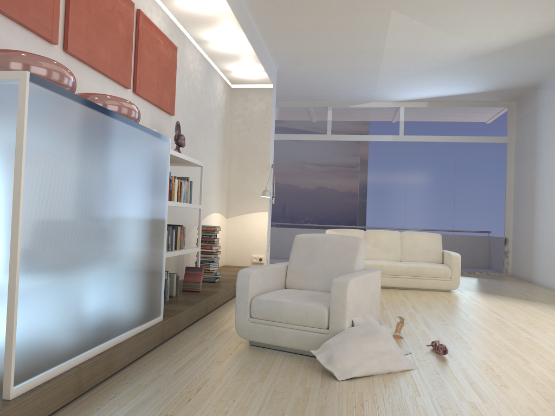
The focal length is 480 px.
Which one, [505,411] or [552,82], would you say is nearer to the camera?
[505,411]

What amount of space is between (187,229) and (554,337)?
13.8 ft

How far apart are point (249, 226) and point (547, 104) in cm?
554

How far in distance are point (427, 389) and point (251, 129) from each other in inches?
234

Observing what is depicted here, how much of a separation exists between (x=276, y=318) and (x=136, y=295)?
1.02 meters

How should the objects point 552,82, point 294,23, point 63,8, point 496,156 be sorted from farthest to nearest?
point 496,156 > point 552,82 > point 294,23 > point 63,8

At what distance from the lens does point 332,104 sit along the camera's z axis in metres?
10.5

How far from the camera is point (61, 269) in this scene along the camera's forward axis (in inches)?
92.5

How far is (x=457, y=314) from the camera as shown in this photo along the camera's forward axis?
17.2 ft

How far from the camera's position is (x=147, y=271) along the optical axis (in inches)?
132

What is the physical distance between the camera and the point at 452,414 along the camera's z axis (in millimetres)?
2472

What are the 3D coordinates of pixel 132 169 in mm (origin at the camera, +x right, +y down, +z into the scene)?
(-926, -244, 3071)

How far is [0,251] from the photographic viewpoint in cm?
205

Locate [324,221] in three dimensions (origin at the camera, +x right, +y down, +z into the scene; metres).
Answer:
(1.62, 0.48, 16.57)

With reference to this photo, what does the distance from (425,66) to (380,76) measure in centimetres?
85

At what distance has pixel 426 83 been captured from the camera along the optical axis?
8875 millimetres

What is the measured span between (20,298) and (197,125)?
461cm

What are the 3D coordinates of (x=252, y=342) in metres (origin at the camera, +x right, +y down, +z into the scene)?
(-0.19, 1.02, 3.66)

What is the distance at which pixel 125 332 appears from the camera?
3052 mm

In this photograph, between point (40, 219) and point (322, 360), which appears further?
point (322, 360)

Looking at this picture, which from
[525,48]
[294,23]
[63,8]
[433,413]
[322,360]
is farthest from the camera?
[525,48]

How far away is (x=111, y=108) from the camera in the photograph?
309 cm
